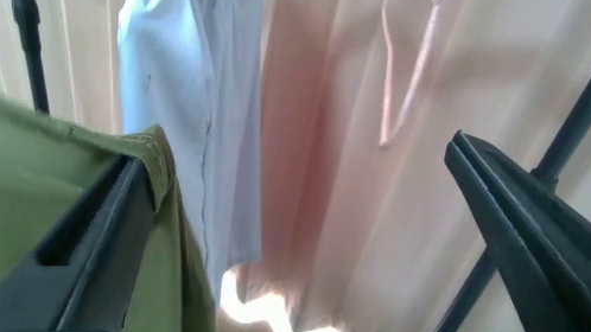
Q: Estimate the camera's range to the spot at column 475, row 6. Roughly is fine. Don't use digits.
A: six hundred seven millimetres
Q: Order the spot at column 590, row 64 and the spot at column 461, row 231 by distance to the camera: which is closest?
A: the spot at column 590, row 64
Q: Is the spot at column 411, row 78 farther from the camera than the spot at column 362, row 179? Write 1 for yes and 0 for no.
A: 0
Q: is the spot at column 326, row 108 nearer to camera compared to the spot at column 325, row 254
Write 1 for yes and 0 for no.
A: 1
